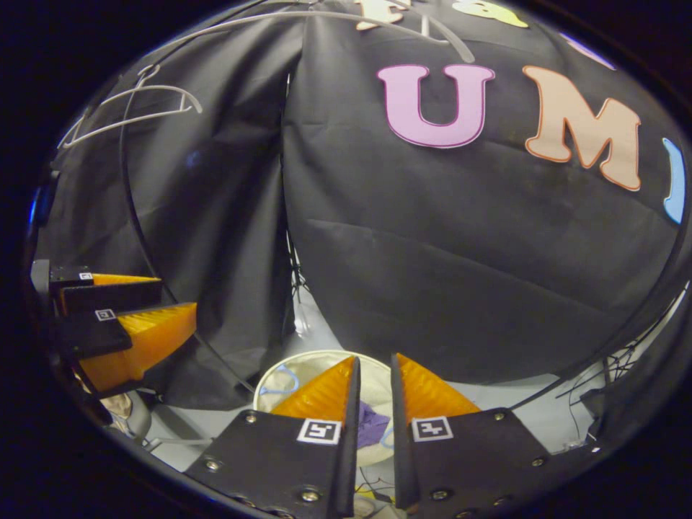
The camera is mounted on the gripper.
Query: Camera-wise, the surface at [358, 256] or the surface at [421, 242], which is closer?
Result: The surface at [421, 242]
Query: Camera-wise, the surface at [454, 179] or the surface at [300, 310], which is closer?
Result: The surface at [454, 179]
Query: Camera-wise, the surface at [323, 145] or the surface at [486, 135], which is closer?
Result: The surface at [486, 135]
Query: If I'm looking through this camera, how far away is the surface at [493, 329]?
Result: 22 inches
